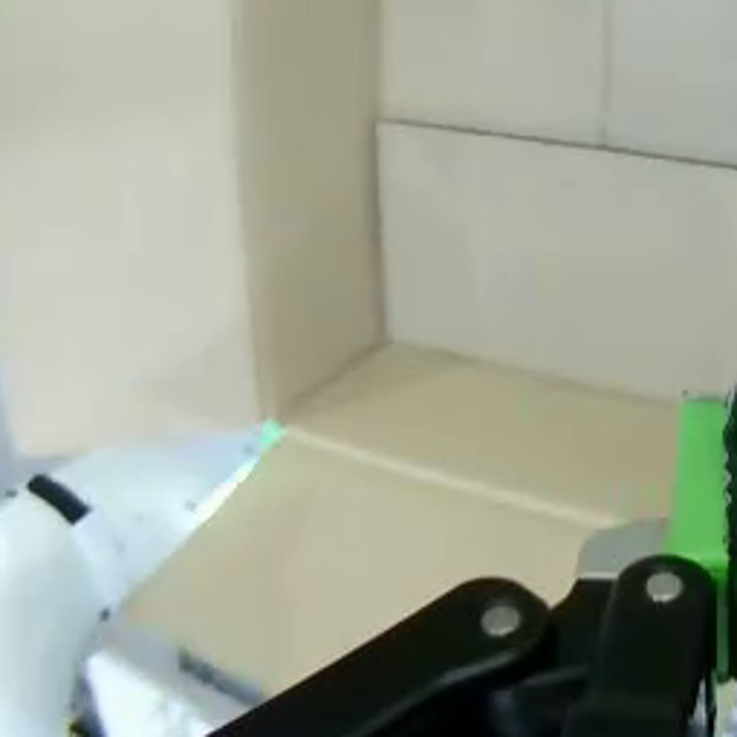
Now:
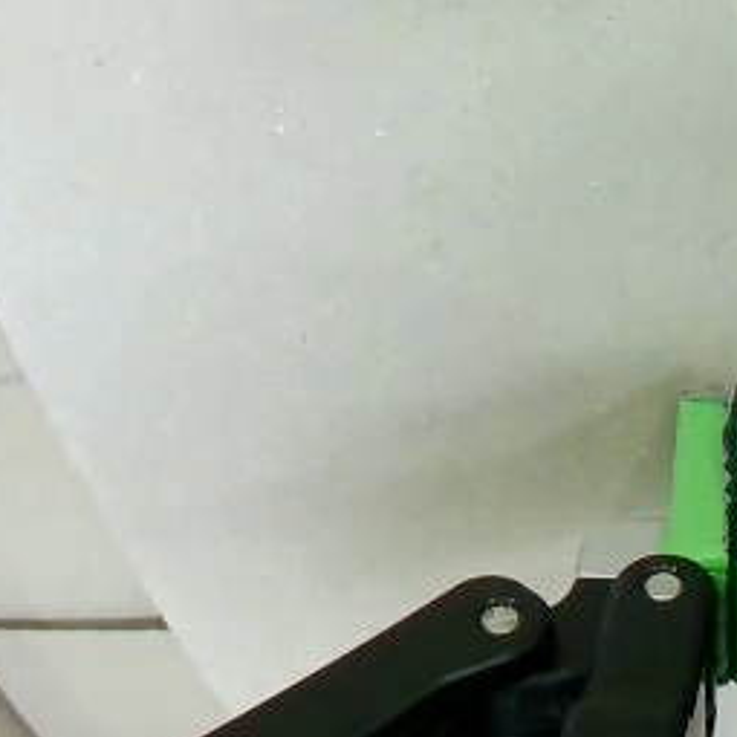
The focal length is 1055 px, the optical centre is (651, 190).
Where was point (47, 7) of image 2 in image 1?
out of view
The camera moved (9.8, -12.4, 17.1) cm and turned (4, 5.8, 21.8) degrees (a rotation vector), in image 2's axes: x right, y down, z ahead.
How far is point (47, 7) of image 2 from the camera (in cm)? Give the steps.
In image 1: out of view, so can't triangulate
Estimated depth ≈ 12.5 cm
